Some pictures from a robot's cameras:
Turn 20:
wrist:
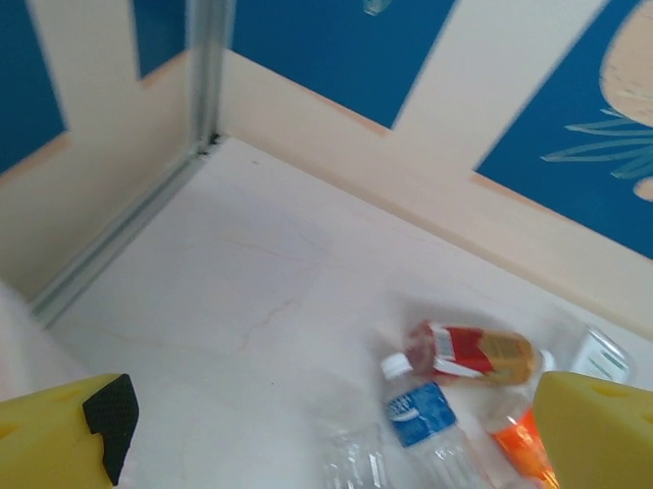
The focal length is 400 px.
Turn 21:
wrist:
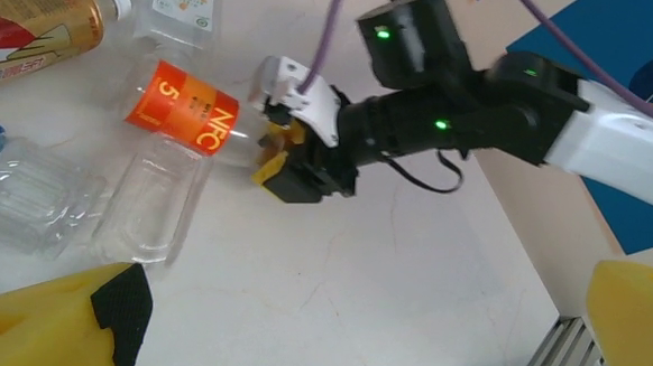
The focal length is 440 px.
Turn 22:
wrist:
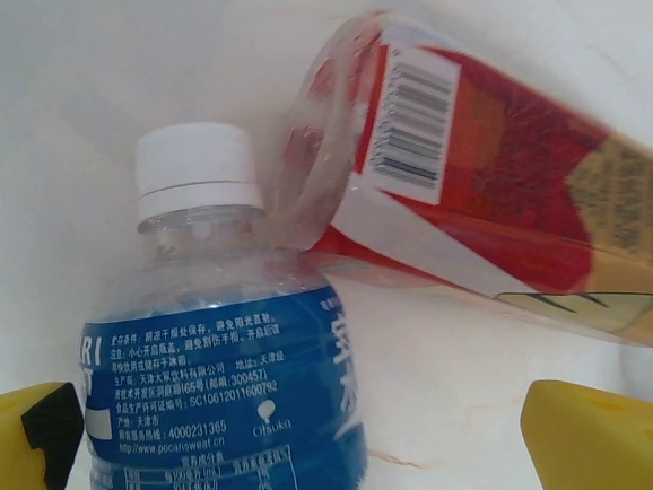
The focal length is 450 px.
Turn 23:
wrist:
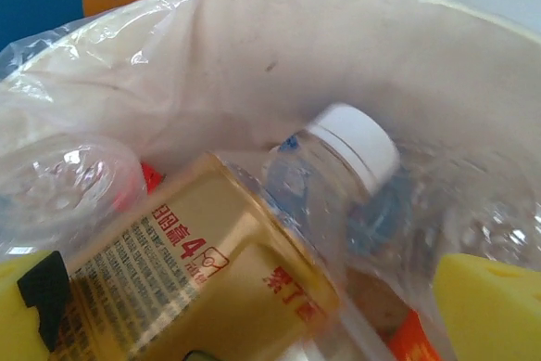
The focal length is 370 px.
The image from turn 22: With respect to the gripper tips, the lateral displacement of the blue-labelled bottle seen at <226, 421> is 13mm to the left.
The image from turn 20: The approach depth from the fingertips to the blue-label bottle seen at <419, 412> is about 215mm.
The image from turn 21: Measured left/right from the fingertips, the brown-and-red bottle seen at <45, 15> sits 241mm to the left.
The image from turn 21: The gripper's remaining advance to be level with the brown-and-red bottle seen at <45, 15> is 260mm.
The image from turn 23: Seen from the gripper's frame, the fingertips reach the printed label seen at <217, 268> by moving 9mm to the left, 1mm up and 0mm forward.
